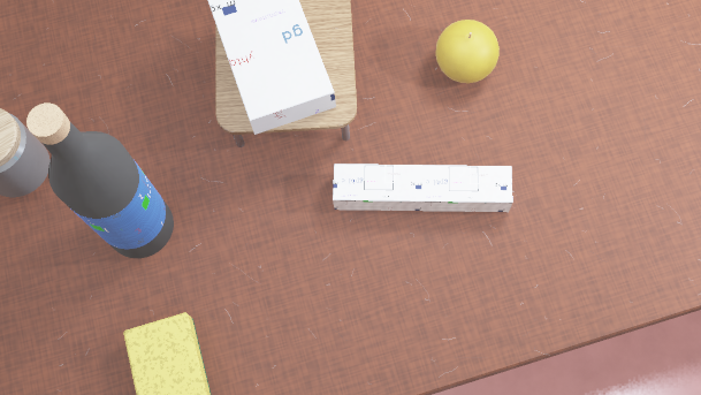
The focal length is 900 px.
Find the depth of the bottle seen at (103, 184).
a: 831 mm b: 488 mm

a

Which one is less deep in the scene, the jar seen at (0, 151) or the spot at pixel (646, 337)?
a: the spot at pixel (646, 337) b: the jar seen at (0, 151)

b

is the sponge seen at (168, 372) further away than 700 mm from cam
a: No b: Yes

b

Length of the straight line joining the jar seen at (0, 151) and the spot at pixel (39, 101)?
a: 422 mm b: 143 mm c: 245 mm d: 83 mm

b

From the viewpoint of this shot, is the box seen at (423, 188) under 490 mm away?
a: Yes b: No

b

